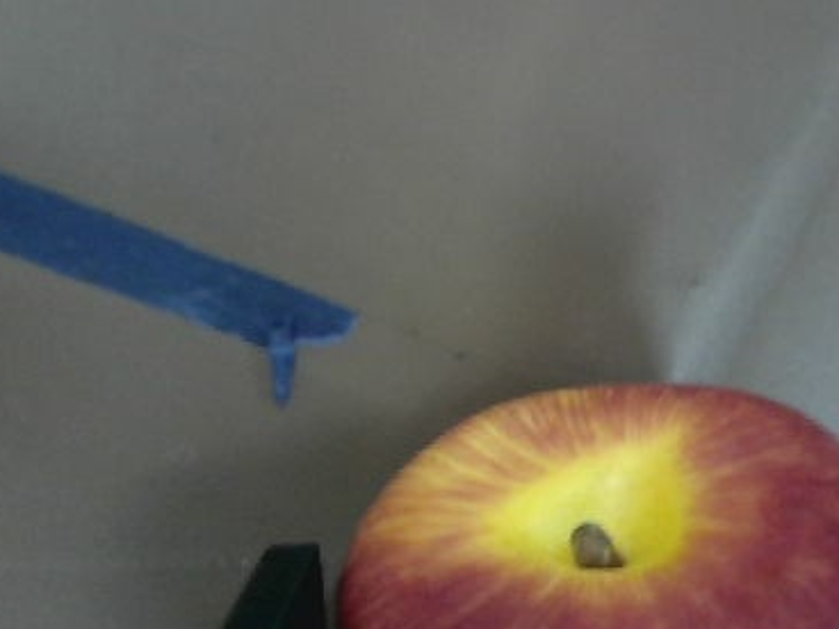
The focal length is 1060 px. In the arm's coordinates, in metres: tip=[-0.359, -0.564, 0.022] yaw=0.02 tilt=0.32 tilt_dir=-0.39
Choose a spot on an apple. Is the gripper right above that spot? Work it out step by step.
Apple: at (632, 582)
Spot straight below the gripper: (604, 510)
Error right in the picture: about -0.013 m, ignoring height (the point only appears right of the landing spot because of the viewpoint)
Error up in the picture: about 0.020 m, ignoring height (the point only appears below the landing spot because of the viewpoint)
Picture right, in the arm's axes = (cos(yaw), sin(yaw)) = (cos(0.02), sin(0.02)) = (1.000, 0.020)
Picture up, in the arm's axes = (-sin(yaw), cos(yaw)) = (-0.020, 1.000)
Move = error right * picture right + error up * picture up = -0.013 * (1.000, 0.020) + 0.020 * (-0.020, 1.000) = (-0.013, 0.020) m
Target = tip + move = (-0.359, -0.564) + (-0.013, 0.020) = (-0.372, -0.544) m
Distance to move = sqrt((-0.013)^2 + 0.020^2) = 0.024 m
Lined up (within 0.02 m)? 0.024 >= 0.02, so no
